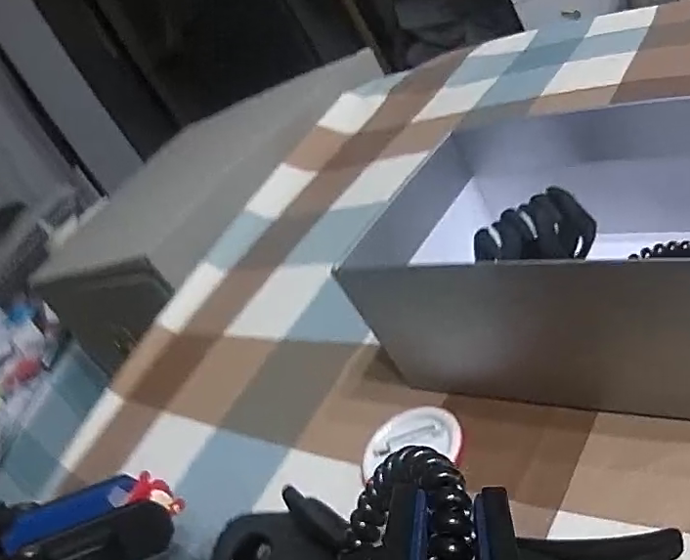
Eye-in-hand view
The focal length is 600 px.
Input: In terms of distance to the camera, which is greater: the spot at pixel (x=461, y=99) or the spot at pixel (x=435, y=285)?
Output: That's the spot at pixel (x=461, y=99).
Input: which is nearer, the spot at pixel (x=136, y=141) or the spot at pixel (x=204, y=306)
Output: The nearer one is the spot at pixel (x=204, y=306).
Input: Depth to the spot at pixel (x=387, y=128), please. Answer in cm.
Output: Depth: 53.0 centimeters.
